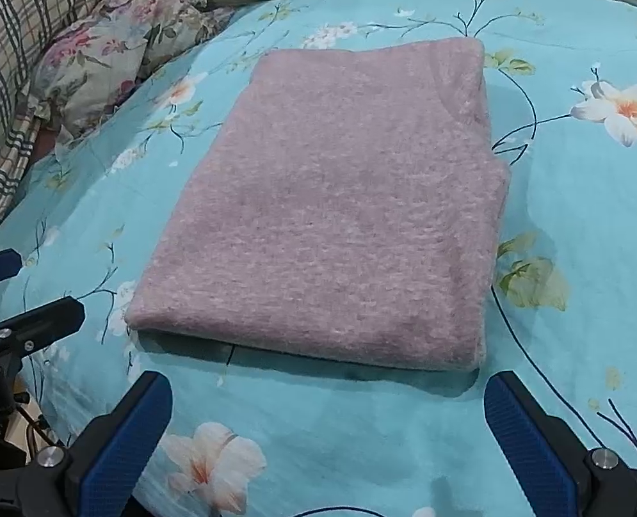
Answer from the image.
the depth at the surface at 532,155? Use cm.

26.1 cm

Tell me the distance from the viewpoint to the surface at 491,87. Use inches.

12.9 in

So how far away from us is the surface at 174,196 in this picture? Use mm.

355 mm

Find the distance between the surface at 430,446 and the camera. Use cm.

16.3 cm

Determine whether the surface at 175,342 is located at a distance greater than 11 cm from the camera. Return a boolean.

true

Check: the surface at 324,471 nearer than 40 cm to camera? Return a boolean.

true

